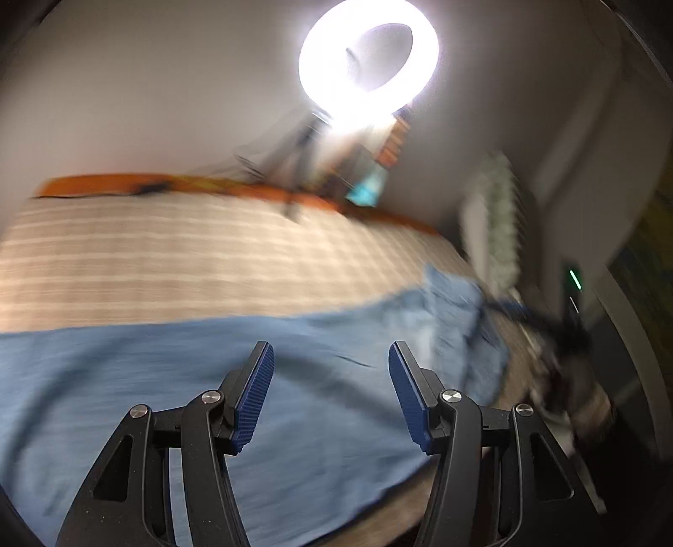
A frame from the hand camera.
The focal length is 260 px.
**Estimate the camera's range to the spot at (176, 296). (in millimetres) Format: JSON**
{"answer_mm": 244}

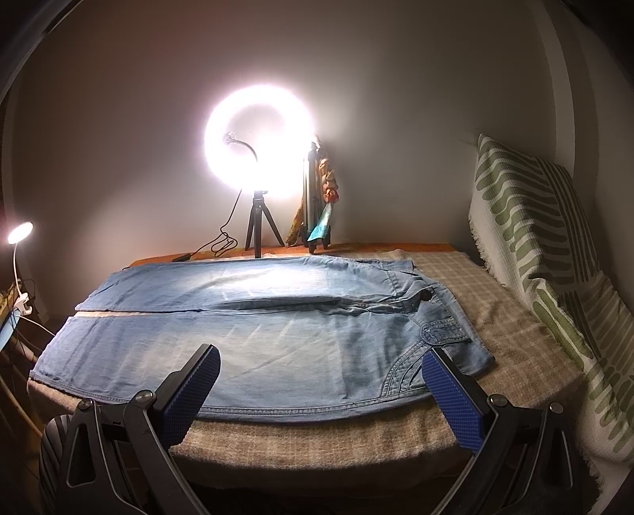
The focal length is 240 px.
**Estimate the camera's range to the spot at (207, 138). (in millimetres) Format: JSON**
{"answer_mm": 510}

